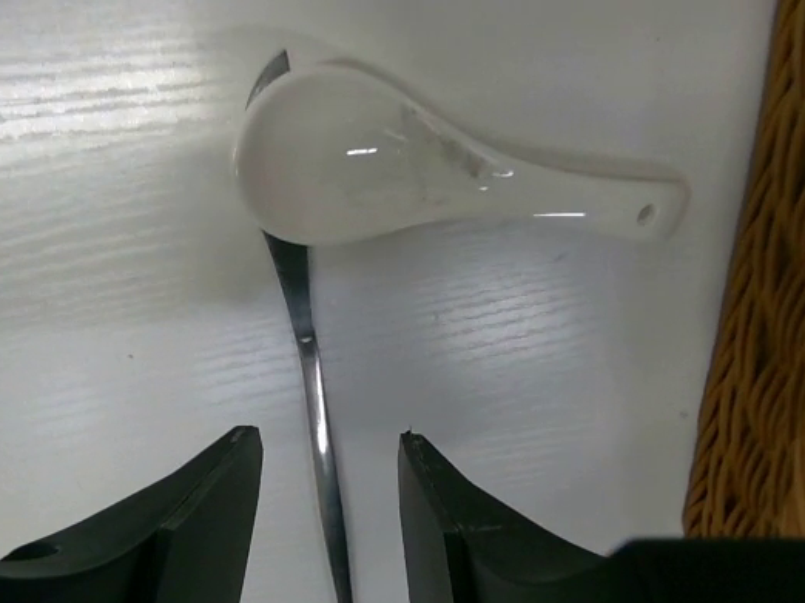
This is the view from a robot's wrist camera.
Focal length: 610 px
Can you tell if the slim silver utensil at <292, 258> is to the left of your hand?
a. Yes
b. No
=> a
Assuming the spoon at <343, 161> stays put, should the slim silver utensil at <292, 258> be carried down or up in the picture to reach it?
a. up
b. down
=> a
Would the gripper fingertips overshoot the slim silver utensil at <292, 258> given a forward move of 0.028 metres?
a. No
b. Yes
=> a
If the gripper moves 0.11 metres straight forward, do its fingertips overshoot the position level with the spoon at <343, 161>?
a. Yes
b. No
=> a
